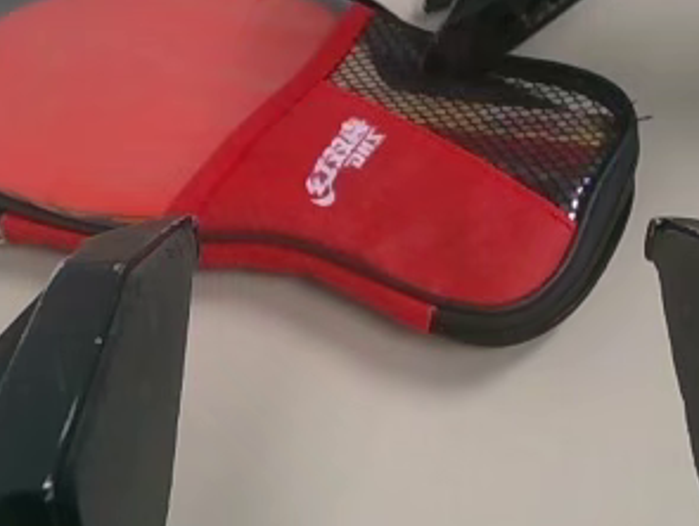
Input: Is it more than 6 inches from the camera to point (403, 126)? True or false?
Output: True
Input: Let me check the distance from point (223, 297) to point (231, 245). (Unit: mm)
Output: 19 millimetres
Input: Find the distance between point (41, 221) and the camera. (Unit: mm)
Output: 291 millimetres
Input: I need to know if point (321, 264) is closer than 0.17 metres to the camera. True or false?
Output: False
